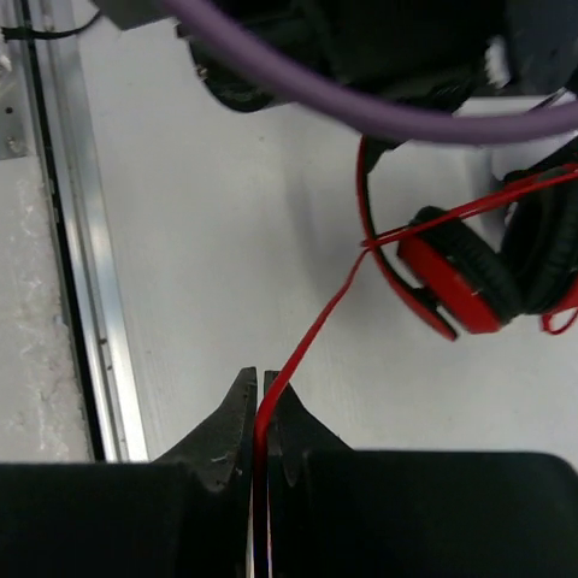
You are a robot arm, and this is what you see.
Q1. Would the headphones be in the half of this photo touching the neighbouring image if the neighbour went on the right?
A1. yes

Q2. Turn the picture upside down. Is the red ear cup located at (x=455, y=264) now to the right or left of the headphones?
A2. right

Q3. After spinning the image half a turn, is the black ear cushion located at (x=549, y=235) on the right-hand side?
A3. no

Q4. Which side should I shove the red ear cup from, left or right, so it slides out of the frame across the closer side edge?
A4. left

